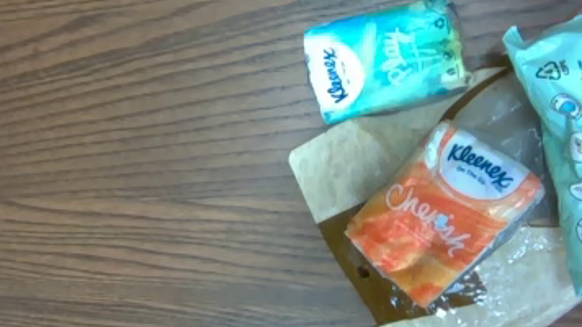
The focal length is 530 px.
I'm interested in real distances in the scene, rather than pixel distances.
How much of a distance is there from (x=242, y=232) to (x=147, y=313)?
0.088 meters

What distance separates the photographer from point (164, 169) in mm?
329

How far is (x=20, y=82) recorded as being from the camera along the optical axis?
340 millimetres

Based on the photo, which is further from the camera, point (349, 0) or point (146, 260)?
point (146, 260)

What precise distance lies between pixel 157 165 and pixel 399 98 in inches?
5.98

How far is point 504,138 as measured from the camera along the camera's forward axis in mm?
284

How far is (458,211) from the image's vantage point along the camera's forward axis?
0.244 meters

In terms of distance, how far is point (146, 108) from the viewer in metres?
0.327

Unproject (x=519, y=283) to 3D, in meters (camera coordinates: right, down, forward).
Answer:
(0.115, 0.062, 0.285)

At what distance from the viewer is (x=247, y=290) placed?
12.91 inches

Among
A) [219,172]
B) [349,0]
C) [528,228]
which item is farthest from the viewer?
[219,172]

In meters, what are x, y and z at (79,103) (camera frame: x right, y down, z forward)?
(-0.139, -0.039, 0.334)

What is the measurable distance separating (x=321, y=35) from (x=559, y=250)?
159 millimetres

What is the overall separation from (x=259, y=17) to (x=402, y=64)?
0.090 m

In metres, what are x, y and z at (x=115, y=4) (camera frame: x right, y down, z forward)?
(-0.110, -0.100, 0.323)

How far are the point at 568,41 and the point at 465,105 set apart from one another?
0.059 metres

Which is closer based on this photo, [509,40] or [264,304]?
[509,40]

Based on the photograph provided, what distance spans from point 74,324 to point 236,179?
160 mm

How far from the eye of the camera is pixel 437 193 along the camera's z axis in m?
0.247

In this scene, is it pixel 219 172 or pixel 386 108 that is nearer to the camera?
pixel 386 108

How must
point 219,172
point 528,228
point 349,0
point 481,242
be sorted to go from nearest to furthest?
point 481,242 < point 528,228 < point 349,0 < point 219,172

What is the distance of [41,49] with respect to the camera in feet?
1.097

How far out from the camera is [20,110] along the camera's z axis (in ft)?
1.121
